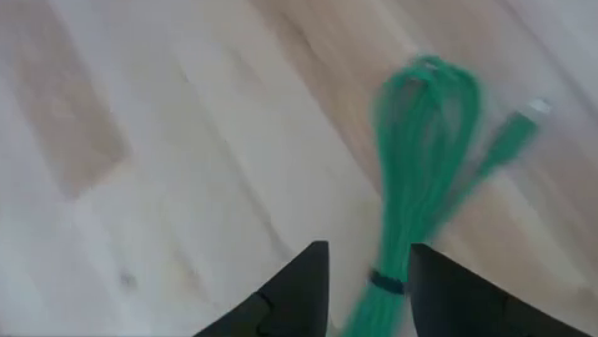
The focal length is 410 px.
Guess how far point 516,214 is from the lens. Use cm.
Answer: about 13.0 centimetres
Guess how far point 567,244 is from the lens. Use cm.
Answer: about 12.4 centimetres
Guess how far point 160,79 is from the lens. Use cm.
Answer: about 18.8 centimetres
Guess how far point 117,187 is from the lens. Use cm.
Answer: about 19.3 centimetres
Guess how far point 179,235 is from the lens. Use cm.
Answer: about 18.0 centimetres
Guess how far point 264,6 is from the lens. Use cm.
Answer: about 17.0 centimetres
